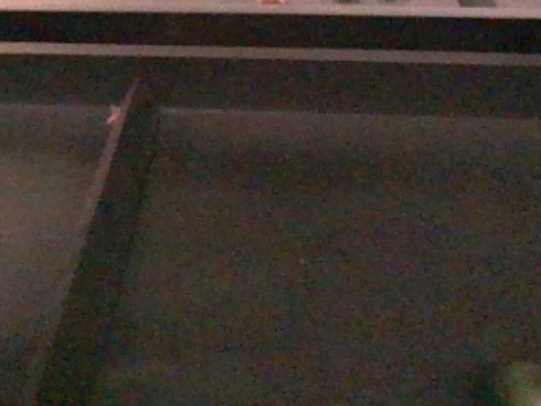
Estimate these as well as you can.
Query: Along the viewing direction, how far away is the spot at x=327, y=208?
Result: It's roughly 76.2 centimeters from the lens.
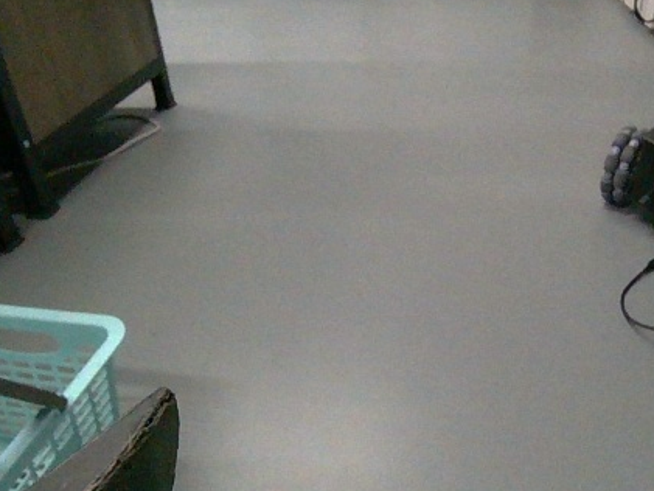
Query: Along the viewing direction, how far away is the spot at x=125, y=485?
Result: It's roughly 8.1 centimeters from the lens.
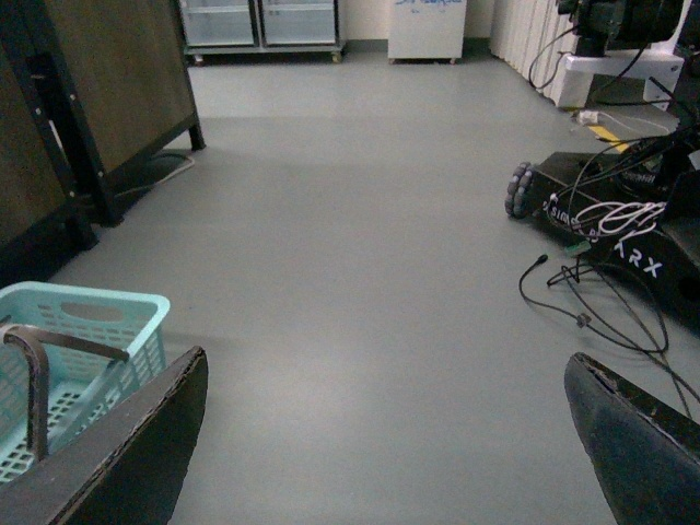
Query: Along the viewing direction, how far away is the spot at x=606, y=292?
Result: It's roughly 93.2 centimeters from the lens.
